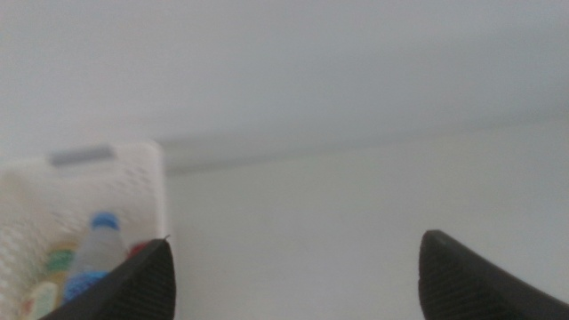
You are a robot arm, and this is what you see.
**Question:** The yellow tea bottle at pixel x=44, y=298 or the point at x=542, y=84, which one's closer?
**Answer:** Should be the yellow tea bottle at pixel x=44, y=298.

**Question:** If you stretched a string from the dustbin at pixel x=134, y=190 straight to the yellow tea bottle at pixel x=44, y=298, how long would it be? Round it.
**Answer:** Around 16 centimetres, point to point.

**Question:** how far away is the dustbin at pixel x=134, y=190 from the camera in this shot
Round it.
**Answer:** Roughly 53 centimetres from the viewpoint.

**Question:** Taking depth into account, what's the distance between the point at x=318, y=122 and the point at x=407, y=253? Round it.
**Answer:** The distance is about 24 centimetres.

**Question:** What's the camera's distance to the point at x=282, y=189? Round it.
**Answer:** Its depth is about 63 centimetres.

**Question:** Roughly how far is the point at x=360, y=87 from the point at x=509, y=293 in the actual scene? Round it.
**Answer:** About 56 centimetres apart.

